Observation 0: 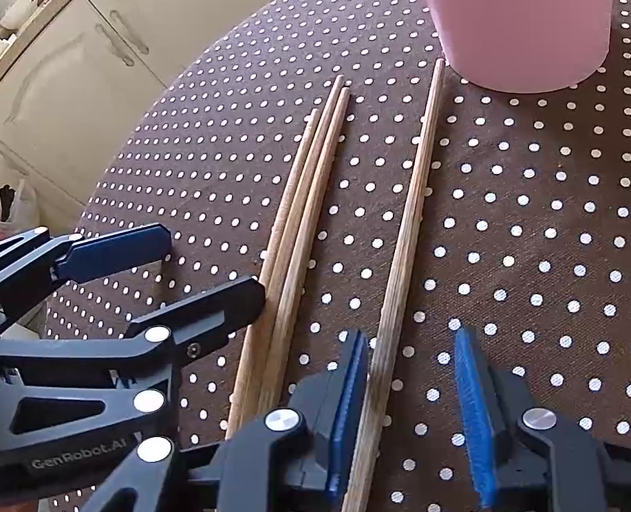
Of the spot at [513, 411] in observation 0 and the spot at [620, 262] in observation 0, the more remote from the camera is the spot at [620, 262] in observation 0.
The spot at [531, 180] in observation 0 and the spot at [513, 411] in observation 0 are 3.2 in apart.
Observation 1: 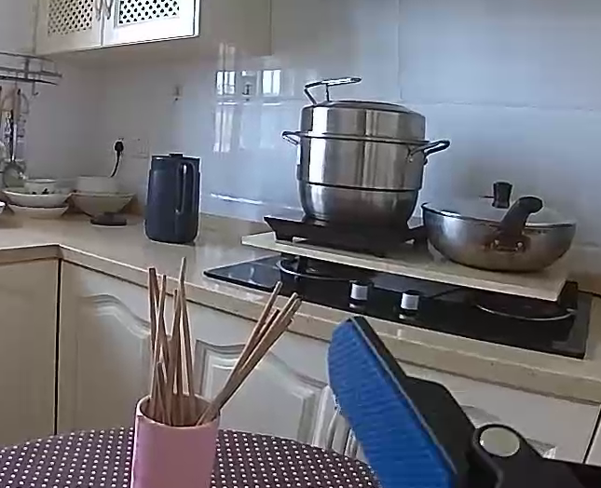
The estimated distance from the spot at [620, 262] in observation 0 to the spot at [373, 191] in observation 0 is 3.4 in.
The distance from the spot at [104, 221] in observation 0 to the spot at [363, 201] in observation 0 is 6.8 in.
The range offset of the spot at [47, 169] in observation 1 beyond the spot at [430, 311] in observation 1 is 32.2 in.
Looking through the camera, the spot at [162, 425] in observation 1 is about 19.3 in away.
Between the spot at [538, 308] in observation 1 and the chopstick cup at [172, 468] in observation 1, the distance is 29.3 in.
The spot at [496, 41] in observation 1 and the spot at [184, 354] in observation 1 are 43.0 in apart.
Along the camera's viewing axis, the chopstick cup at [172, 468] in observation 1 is 19.7 in out.
